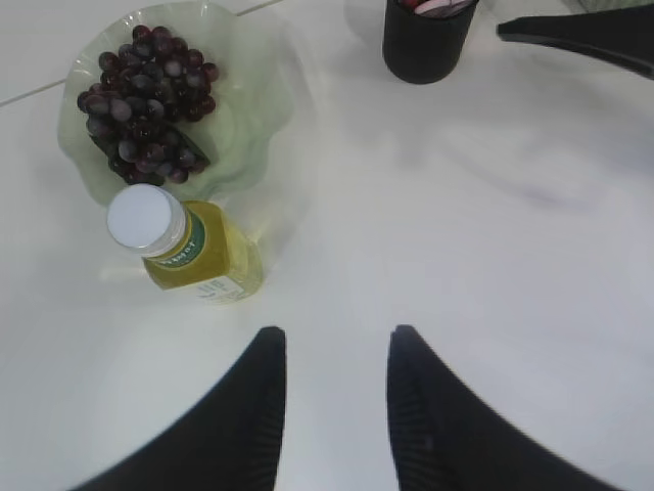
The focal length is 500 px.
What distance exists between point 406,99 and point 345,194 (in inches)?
4.65

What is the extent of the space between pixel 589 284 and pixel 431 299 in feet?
0.462

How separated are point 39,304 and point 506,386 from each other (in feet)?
1.441

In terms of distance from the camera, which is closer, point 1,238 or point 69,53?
point 1,238

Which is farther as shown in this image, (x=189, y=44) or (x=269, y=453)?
(x=189, y=44)

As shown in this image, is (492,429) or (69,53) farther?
(69,53)

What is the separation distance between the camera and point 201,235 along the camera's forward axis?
1.092 feet

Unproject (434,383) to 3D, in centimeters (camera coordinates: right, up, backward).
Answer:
(1.9, -2.8, -9.0)

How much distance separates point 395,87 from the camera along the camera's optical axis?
20.41 inches

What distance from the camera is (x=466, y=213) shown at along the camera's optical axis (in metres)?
0.481

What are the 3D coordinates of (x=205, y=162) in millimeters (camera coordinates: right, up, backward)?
(-117, 64, -485)

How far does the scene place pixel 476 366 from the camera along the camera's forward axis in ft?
1.466

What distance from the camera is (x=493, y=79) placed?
1.685ft

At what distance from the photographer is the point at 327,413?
446 millimetres

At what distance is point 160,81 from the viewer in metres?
0.483

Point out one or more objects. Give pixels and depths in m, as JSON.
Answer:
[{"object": "bottle", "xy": [194, 252], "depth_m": 0.330}]

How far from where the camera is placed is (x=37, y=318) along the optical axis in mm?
483

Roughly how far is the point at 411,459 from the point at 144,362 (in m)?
0.424
